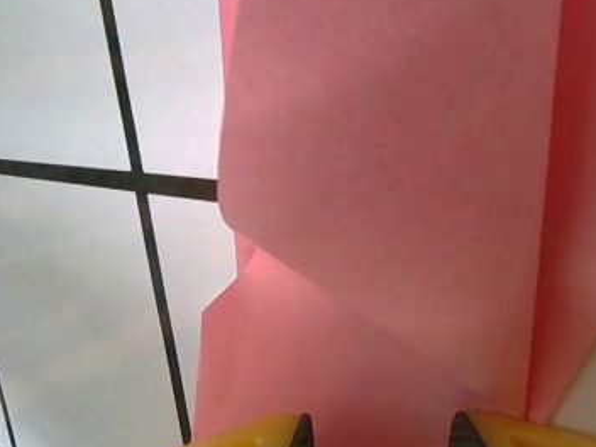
How far away from the viewer does the spot at pixel (x=512, y=373) sit? Use millimeters. No need to be exact. Just the number.
82

Looking at this photo, is the spot at pixel (x=210, y=58) or the spot at pixel (x=510, y=134) farther from where the picture was taken?
spot at pixel (x=210, y=58)

Who is nearer to the camera, the spot at pixel (x=258, y=408) or the spot at pixel (x=376, y=117)?
spot at pixel (x=376, y=117)

The spot at pixel (x=327, y=395) vs the spot at pixel (x=132, y=251): is the first one farther from the camera?
no

